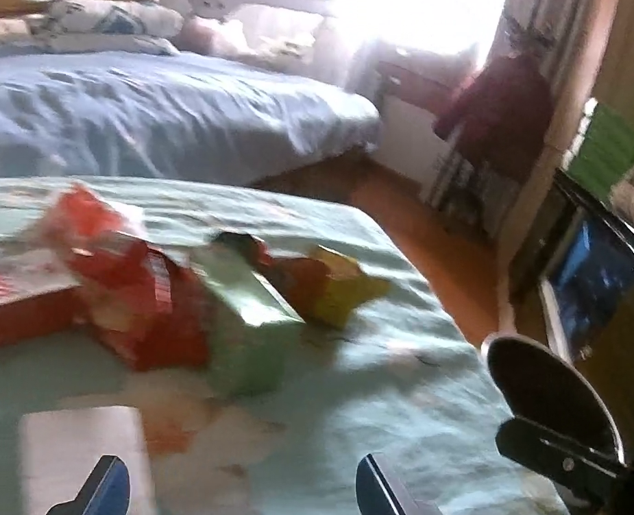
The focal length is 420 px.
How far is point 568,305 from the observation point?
100.8cm

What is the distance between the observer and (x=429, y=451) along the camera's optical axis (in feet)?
0.810

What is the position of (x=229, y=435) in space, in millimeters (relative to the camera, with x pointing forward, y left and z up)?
(209, 45, -93)

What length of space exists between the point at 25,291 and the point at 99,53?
1.512 meters

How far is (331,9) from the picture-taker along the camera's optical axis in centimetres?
184.7

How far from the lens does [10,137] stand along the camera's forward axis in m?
0.421

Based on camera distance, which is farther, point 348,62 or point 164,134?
point 348,62

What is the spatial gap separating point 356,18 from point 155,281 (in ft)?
6.561

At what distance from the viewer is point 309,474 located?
20.4 centimetres

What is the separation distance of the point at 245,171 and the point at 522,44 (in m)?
1.810

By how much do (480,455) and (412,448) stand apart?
5.8 centimetres

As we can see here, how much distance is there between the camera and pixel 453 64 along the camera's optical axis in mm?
2239

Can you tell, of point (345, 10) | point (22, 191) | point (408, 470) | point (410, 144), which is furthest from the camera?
point (410, 144)

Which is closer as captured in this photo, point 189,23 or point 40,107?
point 40,107

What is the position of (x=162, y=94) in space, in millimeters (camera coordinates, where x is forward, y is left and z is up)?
(682, 251, 297)

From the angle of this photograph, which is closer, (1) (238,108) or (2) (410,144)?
(1) (238,108)

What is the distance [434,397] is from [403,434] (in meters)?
0.052

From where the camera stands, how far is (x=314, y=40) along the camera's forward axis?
6.349 ft

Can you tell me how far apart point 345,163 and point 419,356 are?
148.9 cm

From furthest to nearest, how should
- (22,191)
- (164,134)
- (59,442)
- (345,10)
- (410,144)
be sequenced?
(410,144)
(345,10)
(164,134)
(22,191)
(59,442)

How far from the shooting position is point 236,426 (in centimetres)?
21.6

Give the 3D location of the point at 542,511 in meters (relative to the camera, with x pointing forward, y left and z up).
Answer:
(0.229, -0.165, -0.158)

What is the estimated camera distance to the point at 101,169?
54.1 centimetres
